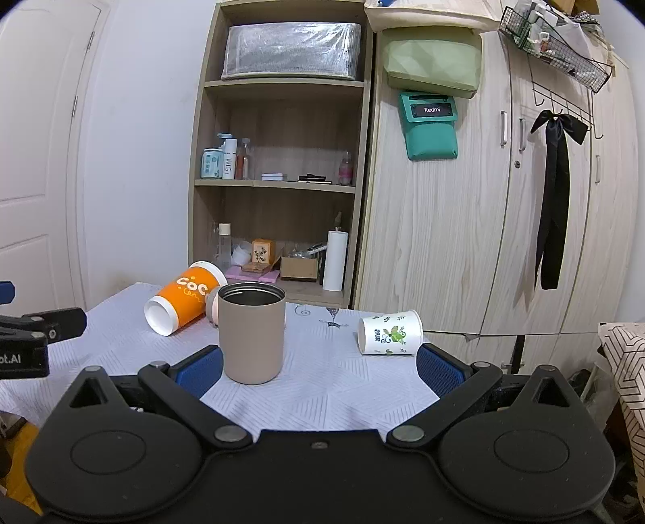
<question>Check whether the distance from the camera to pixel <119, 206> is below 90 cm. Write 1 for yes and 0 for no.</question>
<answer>0</answer>
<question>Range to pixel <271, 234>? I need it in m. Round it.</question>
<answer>1.12 m</answer>
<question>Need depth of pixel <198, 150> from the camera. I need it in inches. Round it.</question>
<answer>31 in</answer>
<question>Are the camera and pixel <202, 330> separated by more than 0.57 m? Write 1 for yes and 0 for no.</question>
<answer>0</answer>
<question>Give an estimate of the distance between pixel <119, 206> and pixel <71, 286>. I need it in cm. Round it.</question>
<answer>52 cm</answer>
